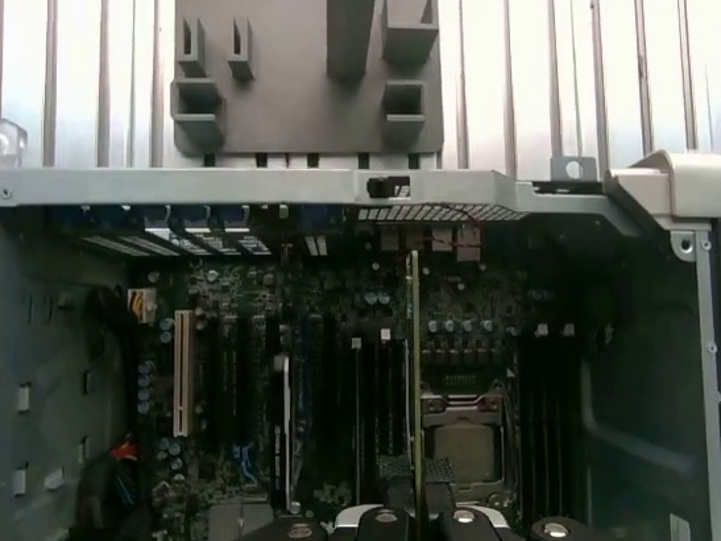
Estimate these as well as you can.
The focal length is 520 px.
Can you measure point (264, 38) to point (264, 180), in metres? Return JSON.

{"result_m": 0.227}

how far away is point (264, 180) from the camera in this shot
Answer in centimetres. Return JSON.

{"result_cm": 23.7}

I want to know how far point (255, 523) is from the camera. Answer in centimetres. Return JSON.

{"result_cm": 35.5}

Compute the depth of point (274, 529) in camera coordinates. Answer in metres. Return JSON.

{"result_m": 0.106}

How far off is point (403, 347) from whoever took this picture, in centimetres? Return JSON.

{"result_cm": 37.3}

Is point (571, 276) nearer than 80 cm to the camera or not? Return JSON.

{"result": true}

